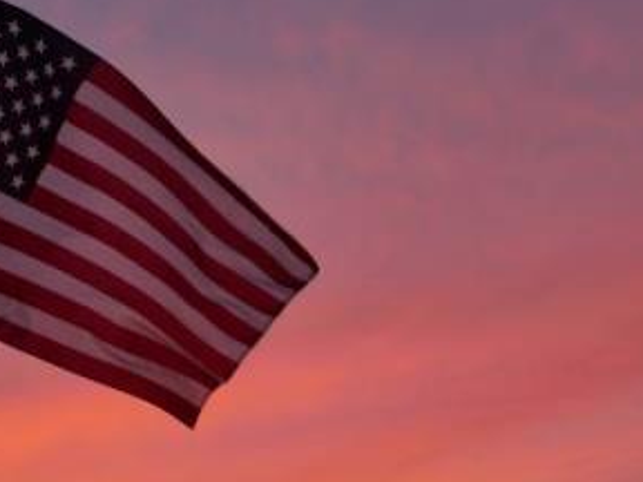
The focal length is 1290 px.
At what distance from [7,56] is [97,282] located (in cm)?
139

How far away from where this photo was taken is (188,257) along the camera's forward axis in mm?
8369

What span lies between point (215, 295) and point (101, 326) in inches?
43.9

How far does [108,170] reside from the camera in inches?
308

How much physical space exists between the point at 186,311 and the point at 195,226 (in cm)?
57

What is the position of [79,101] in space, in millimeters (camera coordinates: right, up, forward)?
(-1431, 823, 7698)

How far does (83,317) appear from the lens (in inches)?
298

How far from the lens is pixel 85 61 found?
25.4 ft

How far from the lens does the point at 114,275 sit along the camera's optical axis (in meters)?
7.79

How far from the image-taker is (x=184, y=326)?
27.1 feet

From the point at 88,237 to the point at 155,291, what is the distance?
23.2 inches

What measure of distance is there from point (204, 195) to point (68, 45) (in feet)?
4.43

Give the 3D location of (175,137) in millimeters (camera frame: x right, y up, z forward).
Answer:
(-922, 653, 8191)

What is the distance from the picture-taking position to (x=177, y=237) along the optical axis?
8257mm

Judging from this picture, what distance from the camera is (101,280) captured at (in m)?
7.70

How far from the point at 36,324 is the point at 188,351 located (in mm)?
1235

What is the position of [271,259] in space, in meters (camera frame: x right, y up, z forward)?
(-0.35, -0.13, 8.93)

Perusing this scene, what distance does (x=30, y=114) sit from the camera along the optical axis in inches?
294
